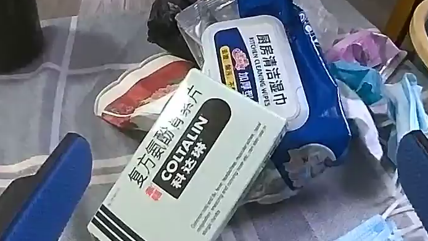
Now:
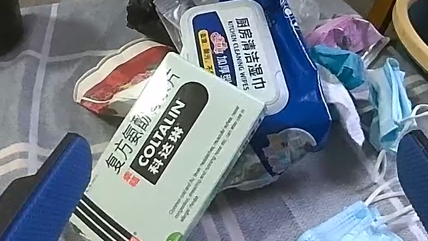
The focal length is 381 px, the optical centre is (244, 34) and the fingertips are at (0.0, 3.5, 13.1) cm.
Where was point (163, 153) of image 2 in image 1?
[186, 168]
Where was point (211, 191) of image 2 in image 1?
[232, 206]
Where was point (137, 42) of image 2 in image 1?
[158, 57]
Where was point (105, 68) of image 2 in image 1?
[126, 82]
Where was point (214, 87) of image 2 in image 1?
[237, 103]
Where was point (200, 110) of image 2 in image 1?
[223, 126]
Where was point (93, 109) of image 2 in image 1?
[114, 122]
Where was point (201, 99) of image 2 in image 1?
[224, 115]
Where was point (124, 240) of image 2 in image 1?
out of view
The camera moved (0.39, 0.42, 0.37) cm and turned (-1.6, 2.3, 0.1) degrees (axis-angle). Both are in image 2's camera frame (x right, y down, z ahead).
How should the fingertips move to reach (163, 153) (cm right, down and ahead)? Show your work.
Same point in image 1: (186, 168)
Lens distortion: small
Corrected for the turn = (186, 168) rotated by (1.6, -2.3, -0.1) degrees = (171, 157)
Parallax in x = 171 - 163 = 8 px, too small to triangulate
Estimated depth ≈ 20.5 cm
Right of the camera ≈ -4.6 cm
Down from the camera ≈ 6.7 cm
From the fingertips = (right, down, depth) - fingertips = (-4.6, 6.7, 20.5) - (0.0, 3.5, 13.1) = (-4.6, 3.2, 7.4) cm
Would closing now pinch that exact spot? no
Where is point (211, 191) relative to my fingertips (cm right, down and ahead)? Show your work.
Same point in image 1: (232, 206)
Lens distortion: too large to triangulate
Estimated depth ≈ 19.1 cm
Right of the camera ≈ -1.8 cm
Down from the camera ≈ 8.4 cm
From the fingertips = (right, down, depth) - fingertips = (-1.8, 8.4, 19.1) - (0.0, 3.5, 13.1) = (-1.8, 4.9, 6.0) cm
Would closing now pinch that exact spot? no
